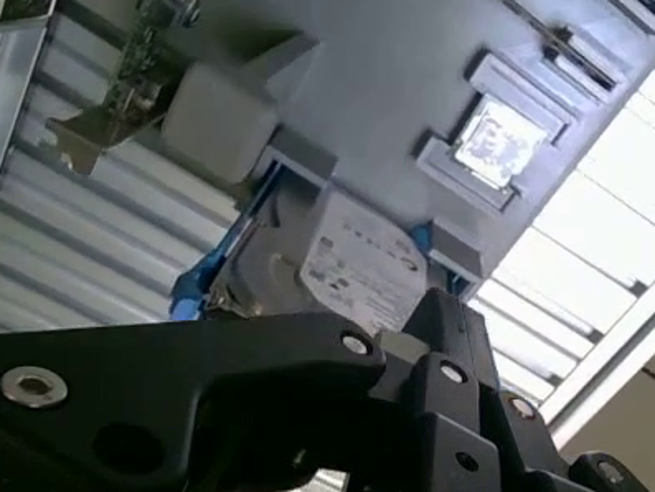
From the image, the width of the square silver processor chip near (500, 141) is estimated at 37 millimeters.
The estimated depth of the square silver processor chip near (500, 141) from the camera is 325 millimeters.
